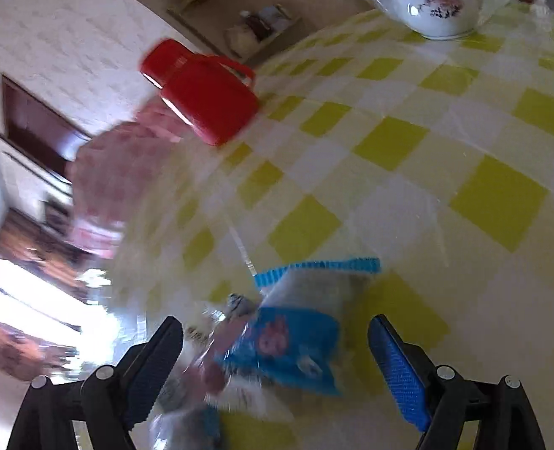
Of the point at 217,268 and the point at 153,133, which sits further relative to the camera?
the point at 153,133

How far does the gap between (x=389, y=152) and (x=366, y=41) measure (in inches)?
12.21

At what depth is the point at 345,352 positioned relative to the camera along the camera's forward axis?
13.4 centimetres

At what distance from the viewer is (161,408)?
0.540 ft

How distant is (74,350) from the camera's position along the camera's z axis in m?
3.26

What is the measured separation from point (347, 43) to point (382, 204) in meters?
0.40

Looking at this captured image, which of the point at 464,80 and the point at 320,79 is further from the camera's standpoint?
the point at 320,79

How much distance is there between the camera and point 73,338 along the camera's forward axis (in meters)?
3.37

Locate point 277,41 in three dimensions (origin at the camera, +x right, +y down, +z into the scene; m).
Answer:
(0.003, -0.775, 0.897)

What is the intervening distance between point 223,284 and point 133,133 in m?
1.10

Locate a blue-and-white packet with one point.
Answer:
[296,332]

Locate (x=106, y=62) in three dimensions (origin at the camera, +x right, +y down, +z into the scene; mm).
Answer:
(-785, -788, 841)

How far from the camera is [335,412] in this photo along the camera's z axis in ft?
0.38

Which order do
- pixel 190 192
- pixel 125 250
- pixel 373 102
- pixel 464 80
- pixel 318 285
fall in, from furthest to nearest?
pixel 125 250
pixel 190 192
pixel 373 102
pixel 464 80
pixel 318 285

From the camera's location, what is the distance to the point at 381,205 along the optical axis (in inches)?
6.88

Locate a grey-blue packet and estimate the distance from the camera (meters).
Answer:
(190, 439), 0.132 meters

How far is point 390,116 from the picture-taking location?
21.7 centimetres

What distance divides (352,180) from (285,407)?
17.6 centimetres

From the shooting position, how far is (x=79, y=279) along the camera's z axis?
136.55 inches
